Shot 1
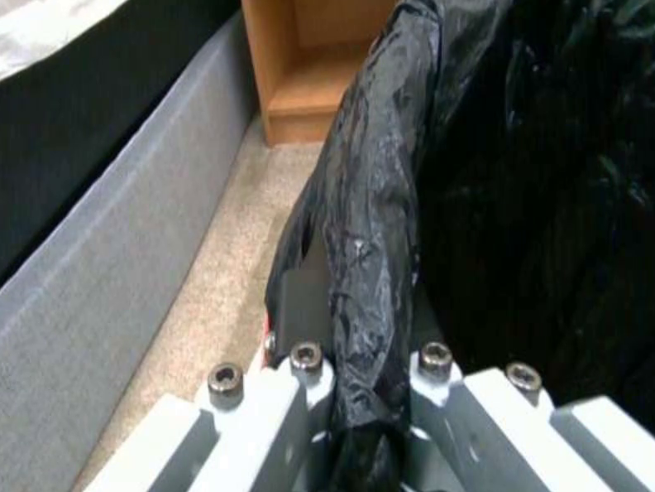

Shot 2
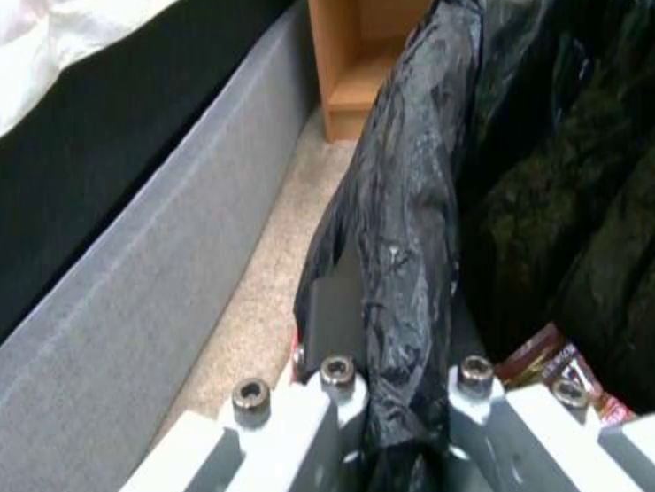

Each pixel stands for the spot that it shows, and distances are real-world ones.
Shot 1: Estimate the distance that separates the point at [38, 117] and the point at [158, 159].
About 18.3 centimeters.
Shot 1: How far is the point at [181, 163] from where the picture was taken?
The point at [181, 163] sits about 68.7 centimeters away.
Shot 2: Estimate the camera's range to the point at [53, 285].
The camera is 45.9 centimeters from the point at [53, 285].
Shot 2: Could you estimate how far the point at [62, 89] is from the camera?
It's roughly 44.0 centimeters from the lens.
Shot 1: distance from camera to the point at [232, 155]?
About 91.1 centimeters from the camera.
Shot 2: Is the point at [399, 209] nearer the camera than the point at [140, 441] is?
yes
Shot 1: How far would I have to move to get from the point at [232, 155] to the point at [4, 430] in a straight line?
61.1 centimeters
